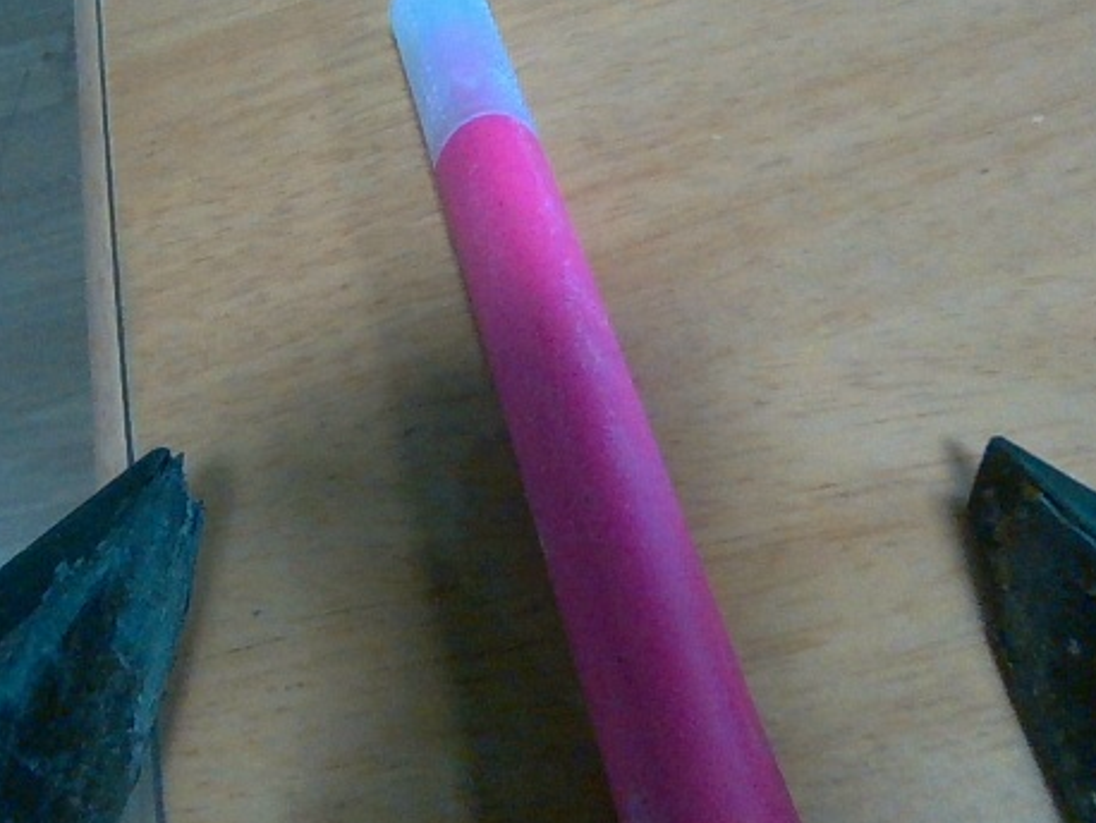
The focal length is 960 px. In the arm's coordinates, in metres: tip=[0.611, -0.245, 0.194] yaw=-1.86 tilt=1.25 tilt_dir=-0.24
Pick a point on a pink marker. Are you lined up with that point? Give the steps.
Pink marker: at (695, 776)
Spot straight below the gripper: (574, 473)
Error right in the picture ≈ 0.009 m
Error up in the picture ≈ -0.030 m
Picture right, in the arm's axes = (cos(yaw), sin(yaw)) = (cos(-1.86), sin(-1.86)) = (-0.285, -0.958)
Picture up, in the arm's axes = (-sin(yaw), cos(yaw)) = (0.958, -0.285)
Move = error right × picture right + error up × picture up = 0.009 × (-0.285, -0.958) + (-0.030) × (0.958, -0.285) = (-0.031, 0.000) m
New position = tip + move = (0.611, -0.245) + (-0.031, 0.000) = (0.580, -0.245) m
Distance to move = √((-0.031)² + 0.000²) = 0.031 m
Lined up (within 0.02 m)? 0.031 ≥ 0.02, so no
